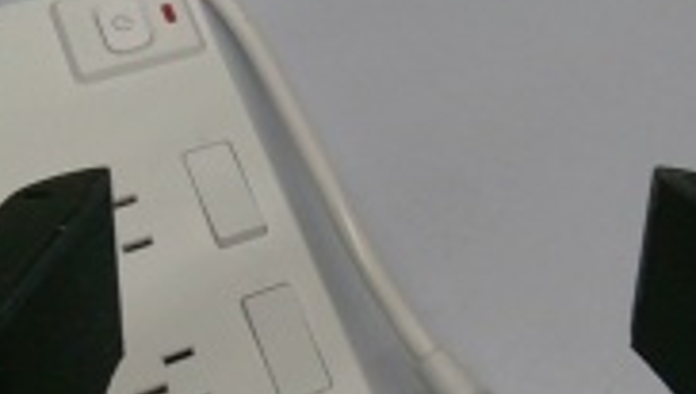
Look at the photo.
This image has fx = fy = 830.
Checking: how far is the power strip at (281, 392) from my camera right now in mm? About 204 mm.
Depth-wise, which is further back, pixel (342, 174) or pixel (667, 21)? Pixel (667, 21).
In this image, which is closer: pixel (135, 219) or pixel (621, 1)? Pixel (135, 219).
Depth of pixel (518, 139) from the viewer in mm? About 278 mm.
